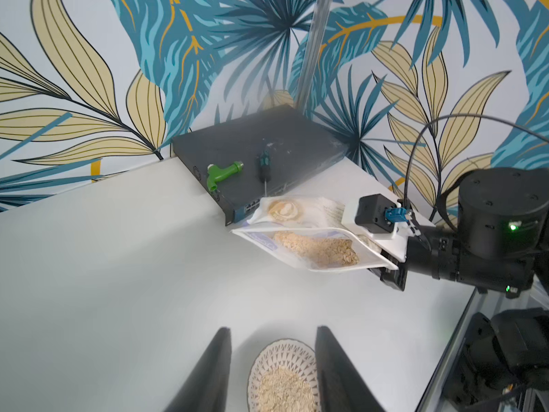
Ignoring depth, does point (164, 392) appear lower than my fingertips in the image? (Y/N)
Y
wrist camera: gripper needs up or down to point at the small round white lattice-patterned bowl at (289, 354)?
down
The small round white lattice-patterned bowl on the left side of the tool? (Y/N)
N
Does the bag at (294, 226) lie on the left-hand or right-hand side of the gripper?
right
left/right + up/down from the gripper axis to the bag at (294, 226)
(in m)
0.026 right, then 0.052 down
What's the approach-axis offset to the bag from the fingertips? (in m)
0.162
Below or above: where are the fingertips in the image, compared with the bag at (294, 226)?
below
